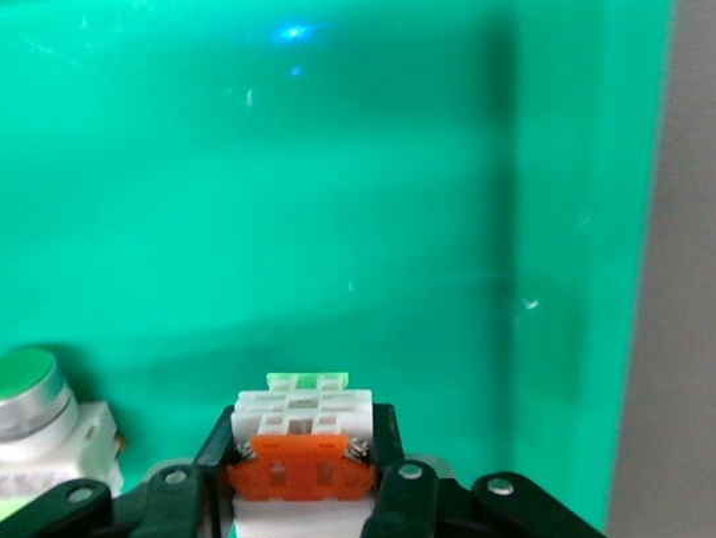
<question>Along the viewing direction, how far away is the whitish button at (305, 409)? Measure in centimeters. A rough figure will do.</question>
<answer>Roughly 14cm from the viewpoint.</answer>
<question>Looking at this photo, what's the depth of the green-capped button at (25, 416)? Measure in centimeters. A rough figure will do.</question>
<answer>Roughly 16cm from the viewpoint.</answer>
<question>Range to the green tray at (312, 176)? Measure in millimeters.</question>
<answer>That's 154mm.</answer>
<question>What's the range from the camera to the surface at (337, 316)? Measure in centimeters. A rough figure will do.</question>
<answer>18cm from the camera.</answer>
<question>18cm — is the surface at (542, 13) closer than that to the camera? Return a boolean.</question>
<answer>True</answer>
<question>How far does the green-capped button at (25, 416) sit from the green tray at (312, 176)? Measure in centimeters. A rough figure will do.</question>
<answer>Around 12cm, point to point.</answer>
